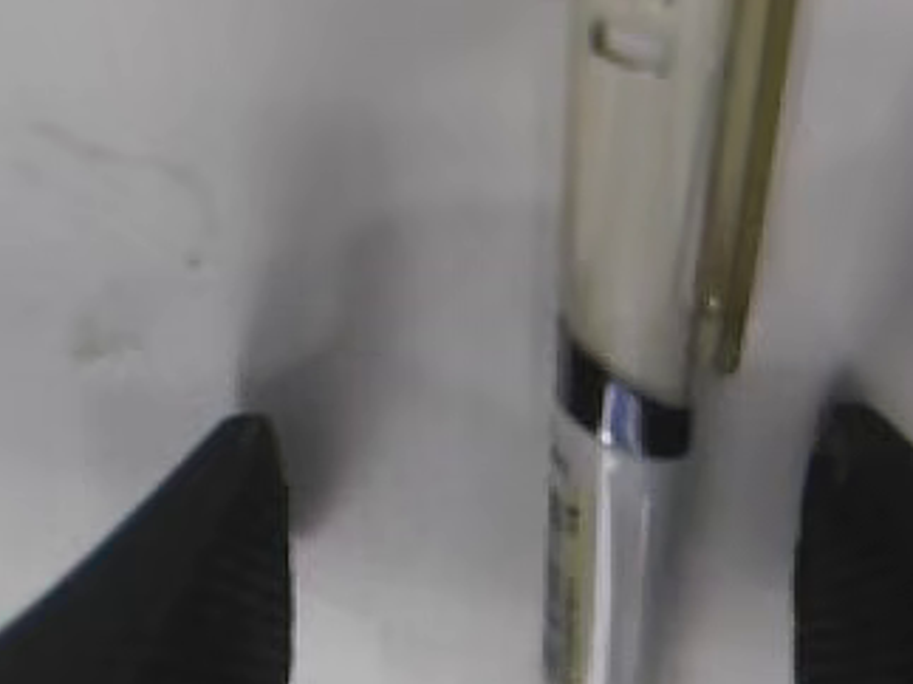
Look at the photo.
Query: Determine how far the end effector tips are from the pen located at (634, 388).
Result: My estimate: 22 mm.
